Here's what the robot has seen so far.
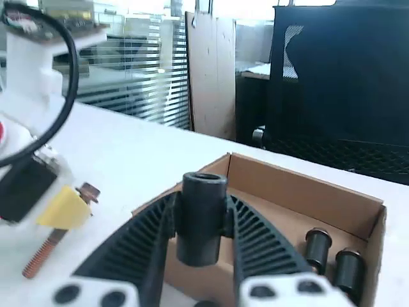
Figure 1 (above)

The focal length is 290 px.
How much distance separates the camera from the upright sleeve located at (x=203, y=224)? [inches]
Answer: Roughly 4.7 inches
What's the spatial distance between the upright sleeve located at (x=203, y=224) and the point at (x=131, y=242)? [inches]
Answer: Roughly 1.3 inches
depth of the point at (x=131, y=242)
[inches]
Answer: Roughly 3.7 inches
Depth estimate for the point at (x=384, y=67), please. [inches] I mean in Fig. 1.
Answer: Roughly 23.2 inches
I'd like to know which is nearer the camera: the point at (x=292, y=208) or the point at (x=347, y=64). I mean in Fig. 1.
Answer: The point at (x=292, y=208)
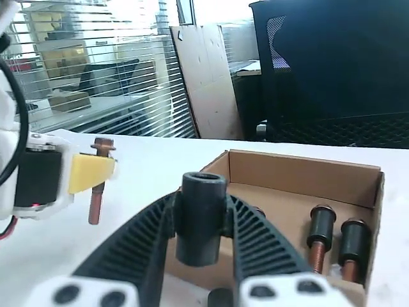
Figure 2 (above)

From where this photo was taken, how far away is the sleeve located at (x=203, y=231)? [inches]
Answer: Roughly 4.7 inches
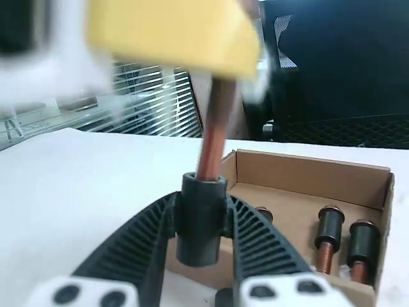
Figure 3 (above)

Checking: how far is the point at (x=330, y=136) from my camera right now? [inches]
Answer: Roughly 27.4 inches
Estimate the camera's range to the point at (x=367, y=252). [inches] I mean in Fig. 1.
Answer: Roughly 9.2 inches
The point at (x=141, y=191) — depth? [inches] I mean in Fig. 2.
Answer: Roughly 14.7 inches
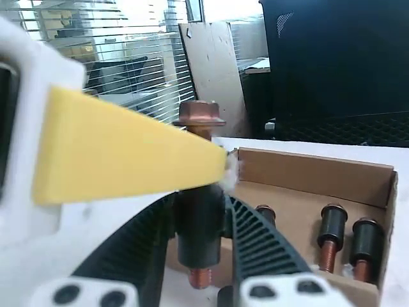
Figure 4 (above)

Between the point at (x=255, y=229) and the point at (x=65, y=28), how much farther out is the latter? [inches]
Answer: Roughly 30.9 inches
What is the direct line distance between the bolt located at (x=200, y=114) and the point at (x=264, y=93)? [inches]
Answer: Roughly 54.6 inches
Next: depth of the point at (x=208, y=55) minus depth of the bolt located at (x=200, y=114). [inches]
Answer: Roughly 35.3 inches
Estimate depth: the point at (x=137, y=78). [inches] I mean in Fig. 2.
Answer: Roughly 43.3 inches
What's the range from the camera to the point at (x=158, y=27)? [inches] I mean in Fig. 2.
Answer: Roughly 46.5 inches
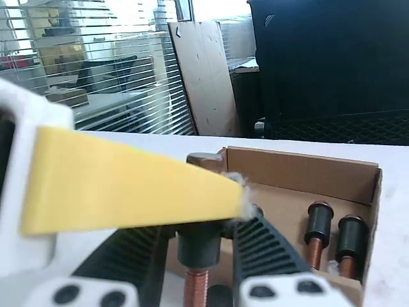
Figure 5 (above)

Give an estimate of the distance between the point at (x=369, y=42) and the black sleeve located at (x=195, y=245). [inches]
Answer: Roughly 25.0 inches
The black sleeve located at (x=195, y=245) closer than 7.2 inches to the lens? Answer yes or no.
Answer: Yes
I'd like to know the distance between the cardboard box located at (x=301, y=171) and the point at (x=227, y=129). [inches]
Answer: Roughly 38.8 inches
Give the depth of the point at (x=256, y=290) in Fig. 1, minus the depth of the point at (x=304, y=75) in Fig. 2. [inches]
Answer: -23.4 inches
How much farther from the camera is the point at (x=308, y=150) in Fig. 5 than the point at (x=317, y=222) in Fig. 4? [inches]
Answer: 5.4 inches
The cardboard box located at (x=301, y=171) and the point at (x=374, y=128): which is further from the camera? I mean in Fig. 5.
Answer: The point at (x=374, y=128)
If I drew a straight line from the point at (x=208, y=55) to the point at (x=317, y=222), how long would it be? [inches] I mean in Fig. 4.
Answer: Roughly 34.3 inches
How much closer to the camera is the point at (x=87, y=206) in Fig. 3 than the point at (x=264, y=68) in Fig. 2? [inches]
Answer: 13.5 inches
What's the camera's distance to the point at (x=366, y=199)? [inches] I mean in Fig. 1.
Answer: Roughly 9.8 inches
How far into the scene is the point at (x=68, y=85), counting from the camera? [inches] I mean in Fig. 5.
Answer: Roughly 35.2 inches
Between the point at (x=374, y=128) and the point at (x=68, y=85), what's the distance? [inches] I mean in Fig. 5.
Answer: Roughly 33.9 inches
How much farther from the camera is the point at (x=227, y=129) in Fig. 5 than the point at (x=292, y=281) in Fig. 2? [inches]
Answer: 46.8 inches
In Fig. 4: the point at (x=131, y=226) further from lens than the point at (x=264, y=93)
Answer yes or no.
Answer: No
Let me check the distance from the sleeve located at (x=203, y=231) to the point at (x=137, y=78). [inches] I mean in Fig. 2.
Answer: Roughly 42.0 inches
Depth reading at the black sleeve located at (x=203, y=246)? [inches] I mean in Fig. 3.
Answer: Roughly 5.0 inches
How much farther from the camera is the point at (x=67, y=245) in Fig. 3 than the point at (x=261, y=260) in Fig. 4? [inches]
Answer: 7.9 inches
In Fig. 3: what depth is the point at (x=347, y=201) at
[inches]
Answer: Roughly 10.8 inches
